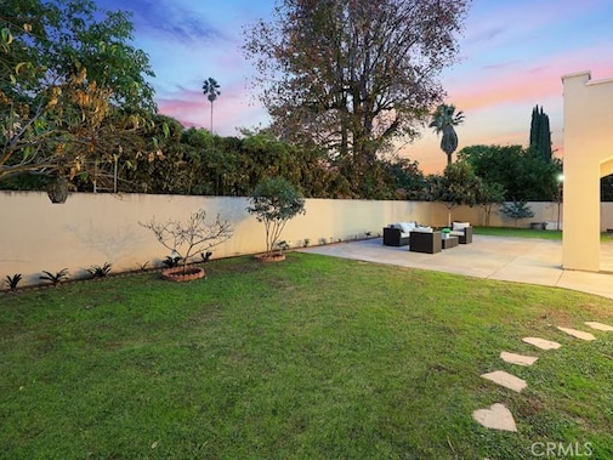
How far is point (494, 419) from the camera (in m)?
2.40
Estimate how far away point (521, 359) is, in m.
3.33
